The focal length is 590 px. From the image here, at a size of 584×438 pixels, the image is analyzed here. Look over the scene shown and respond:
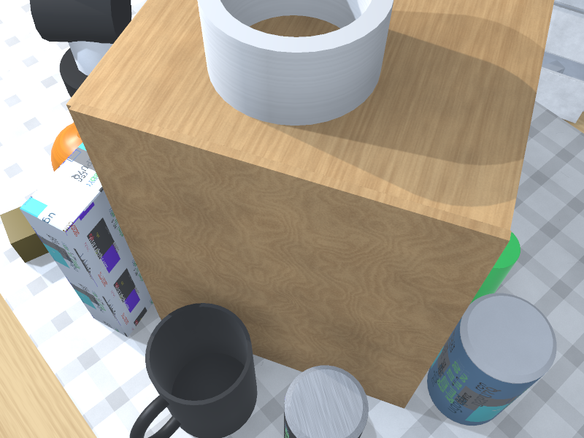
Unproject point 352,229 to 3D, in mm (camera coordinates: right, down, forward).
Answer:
(31, 5, 304)

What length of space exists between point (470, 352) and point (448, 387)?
0.067m

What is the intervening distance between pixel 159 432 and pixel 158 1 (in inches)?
12.37

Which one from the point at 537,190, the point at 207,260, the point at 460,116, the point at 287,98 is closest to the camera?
the point at 287,98

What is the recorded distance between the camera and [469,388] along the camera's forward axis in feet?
1.408

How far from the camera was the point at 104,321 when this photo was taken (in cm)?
52.9

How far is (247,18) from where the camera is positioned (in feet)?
1.109

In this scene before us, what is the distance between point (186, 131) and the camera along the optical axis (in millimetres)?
300

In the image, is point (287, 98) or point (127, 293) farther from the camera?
point (127, 293)

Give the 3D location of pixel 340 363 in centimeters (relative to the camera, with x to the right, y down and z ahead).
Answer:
(3.8, 11.4, 46.7)

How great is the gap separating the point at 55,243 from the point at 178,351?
13.7 centimetres

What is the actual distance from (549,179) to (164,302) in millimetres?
421

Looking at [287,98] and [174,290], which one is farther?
[174,290]

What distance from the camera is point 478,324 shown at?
0.411 meters

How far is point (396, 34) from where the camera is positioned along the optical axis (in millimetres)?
341

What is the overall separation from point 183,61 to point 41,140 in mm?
392

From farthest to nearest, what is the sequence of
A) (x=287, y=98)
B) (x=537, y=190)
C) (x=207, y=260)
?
(x=537, y=190) → (x=207, y=260) → (x=287, y=98)

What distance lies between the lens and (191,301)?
0.472m

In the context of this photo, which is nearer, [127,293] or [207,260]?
[207,260]

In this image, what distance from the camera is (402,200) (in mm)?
278

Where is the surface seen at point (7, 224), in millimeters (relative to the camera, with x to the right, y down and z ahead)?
(-265, 5, 552)

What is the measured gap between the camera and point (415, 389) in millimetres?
455

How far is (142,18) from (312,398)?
252 mm
